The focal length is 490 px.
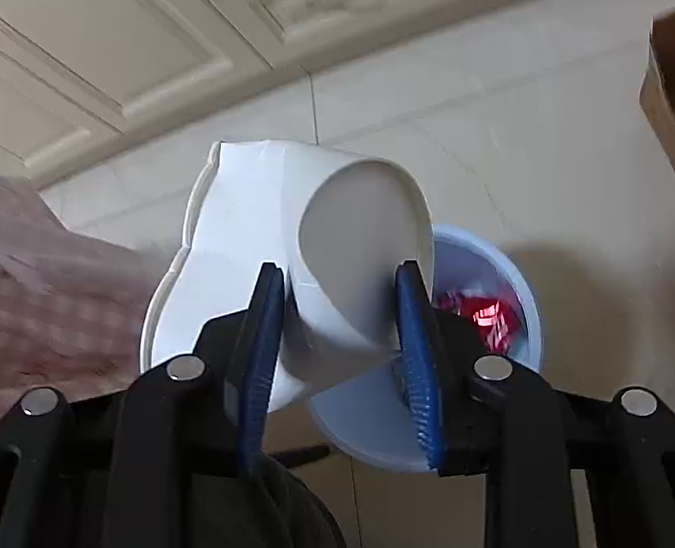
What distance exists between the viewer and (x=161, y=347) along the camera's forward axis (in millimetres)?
179

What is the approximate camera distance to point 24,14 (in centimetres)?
60.7

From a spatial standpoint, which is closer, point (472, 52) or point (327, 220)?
point (327, 220)

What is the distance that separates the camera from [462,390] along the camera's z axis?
83 mm

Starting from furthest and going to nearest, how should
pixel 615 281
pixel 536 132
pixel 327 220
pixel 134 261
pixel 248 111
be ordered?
pixel 248 111 > pixel 536 132 > pixel 615 281 > pixel 134 261 > pixel 327 220

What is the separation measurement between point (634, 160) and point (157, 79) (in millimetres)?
854

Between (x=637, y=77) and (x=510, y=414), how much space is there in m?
0.802

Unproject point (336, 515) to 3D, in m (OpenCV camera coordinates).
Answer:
(-0.002, 0.398, 0.725)

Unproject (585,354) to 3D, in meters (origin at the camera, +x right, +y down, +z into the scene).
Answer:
(0.345, 0.131, 0.624)

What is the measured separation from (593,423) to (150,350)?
6.24 inches

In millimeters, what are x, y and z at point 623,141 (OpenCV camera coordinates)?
(443, -181, 641)

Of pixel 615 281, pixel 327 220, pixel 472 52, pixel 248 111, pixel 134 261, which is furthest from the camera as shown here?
pixel 248 111

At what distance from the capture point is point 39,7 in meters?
0.601

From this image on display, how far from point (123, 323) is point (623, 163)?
0.692 meters

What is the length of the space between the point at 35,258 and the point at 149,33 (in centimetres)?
56.5

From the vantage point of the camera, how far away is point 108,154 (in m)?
1.081

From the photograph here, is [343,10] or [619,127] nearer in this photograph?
[619,127]

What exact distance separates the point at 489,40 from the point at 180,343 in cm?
80.1

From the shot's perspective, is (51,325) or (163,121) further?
(163,121)

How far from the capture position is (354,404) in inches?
21.44

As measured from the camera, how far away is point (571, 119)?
0.683 m

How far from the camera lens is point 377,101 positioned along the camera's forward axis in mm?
833

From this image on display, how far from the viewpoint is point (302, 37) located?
773 mm
